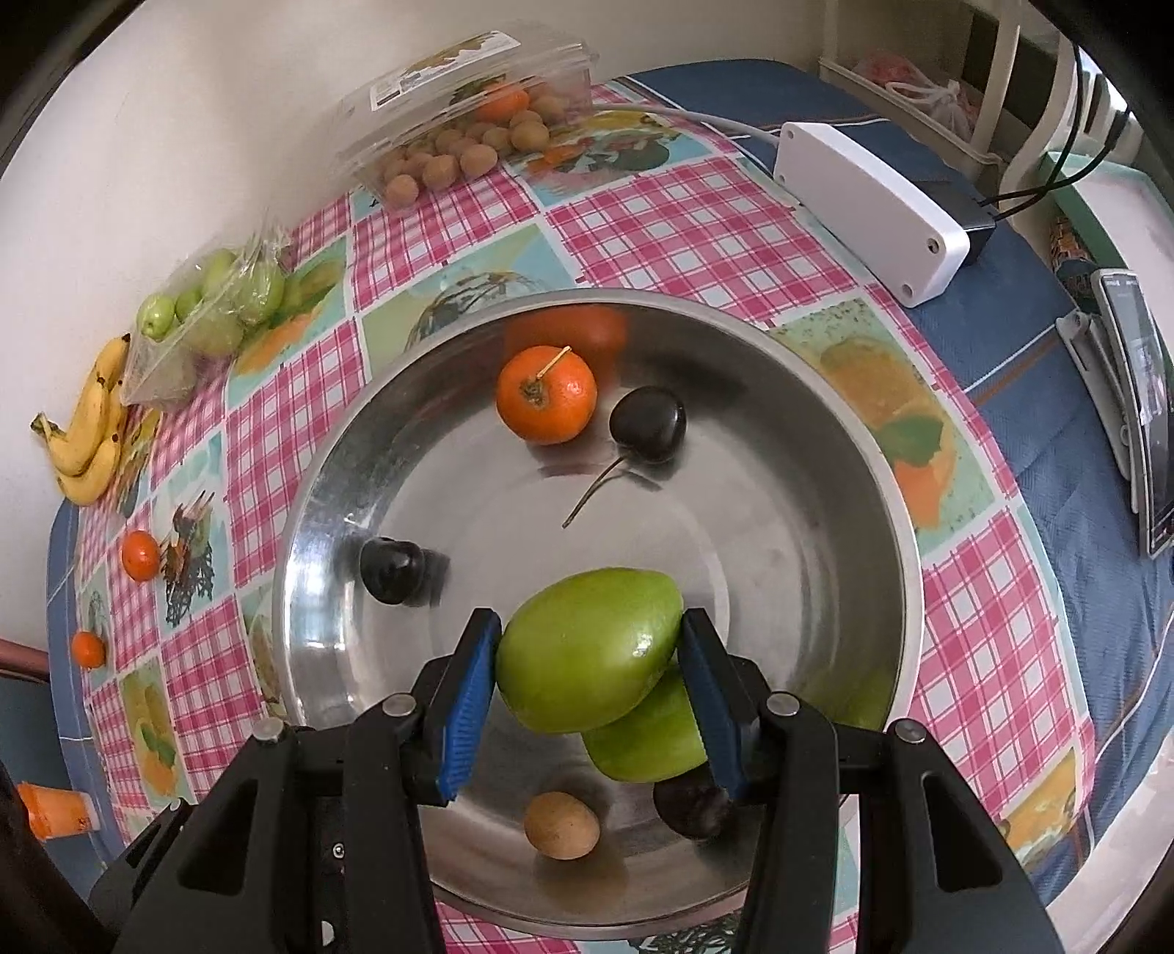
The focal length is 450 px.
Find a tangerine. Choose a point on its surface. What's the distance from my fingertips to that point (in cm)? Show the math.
Where the fingertips would meet: at (588, 628), depth ≈ 12.9 cm
Tangerine: at (547, 395), depth ≈ 15.2 cm
Forward = object depth − fingertip depth = 15.2 − 12.9 = 2.3 cm
Right of the fingertips ≈ -1.4 cm
Down from the fingertips ≈ -7.4 cm
Straight-line distance = √(forward² + right² + down²) = √(2.3² + (-1.4)² + (-7.4)²) = 7.9 cm
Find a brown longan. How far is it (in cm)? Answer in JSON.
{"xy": [562, 824], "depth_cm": 12.0}
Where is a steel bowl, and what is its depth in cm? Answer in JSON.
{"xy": [844, 470], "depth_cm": 13.0}
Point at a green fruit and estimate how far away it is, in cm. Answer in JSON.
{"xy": [588, 672], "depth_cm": 9.7}
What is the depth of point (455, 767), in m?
0.07
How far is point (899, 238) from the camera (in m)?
0.14
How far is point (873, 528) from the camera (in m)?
0.12
